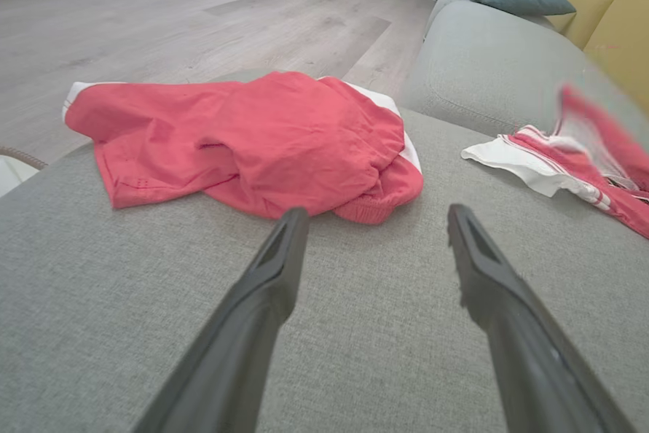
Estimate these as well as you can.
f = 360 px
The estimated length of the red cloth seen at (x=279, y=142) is 24.7 centimetres.
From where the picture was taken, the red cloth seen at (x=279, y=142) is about 22.2 centimetres away.
